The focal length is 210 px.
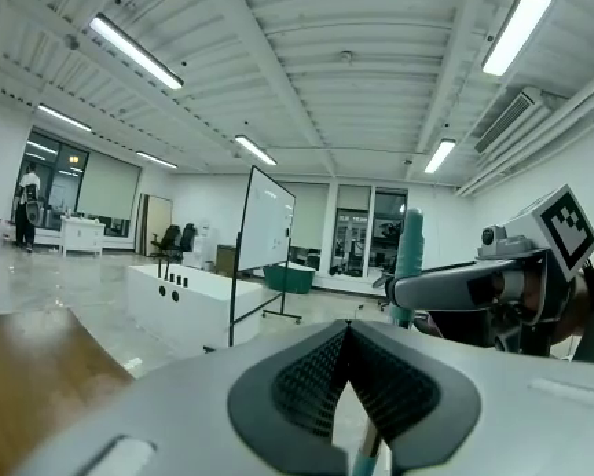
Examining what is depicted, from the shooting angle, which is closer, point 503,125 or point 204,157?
point 503,125

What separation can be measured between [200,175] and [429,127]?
5619 mm

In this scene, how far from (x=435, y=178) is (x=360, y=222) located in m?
1.956

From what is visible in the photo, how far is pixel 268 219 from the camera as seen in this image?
7.034ft

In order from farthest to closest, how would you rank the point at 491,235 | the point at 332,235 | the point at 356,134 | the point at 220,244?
the point at 220,244, the point at 332,235, the point at 356,134, the point at 491,235

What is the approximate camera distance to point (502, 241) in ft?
0.431

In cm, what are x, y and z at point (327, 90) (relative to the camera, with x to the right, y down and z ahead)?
(29.5, -174.2, 208.4)

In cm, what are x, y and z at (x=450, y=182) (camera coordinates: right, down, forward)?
(329.0, -119.9, 359.8)

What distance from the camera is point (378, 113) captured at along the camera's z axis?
227.9 cm

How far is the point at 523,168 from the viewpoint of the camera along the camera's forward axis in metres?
1.792

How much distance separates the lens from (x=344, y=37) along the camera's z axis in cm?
130.1

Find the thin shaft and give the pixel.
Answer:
(363, 461)

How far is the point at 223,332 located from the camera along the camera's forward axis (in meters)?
1.779

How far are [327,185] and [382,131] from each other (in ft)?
7.095

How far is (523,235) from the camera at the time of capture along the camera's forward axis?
113 millimetres

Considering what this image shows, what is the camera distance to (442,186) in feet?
12.465

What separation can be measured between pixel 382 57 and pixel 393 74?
25.9cm
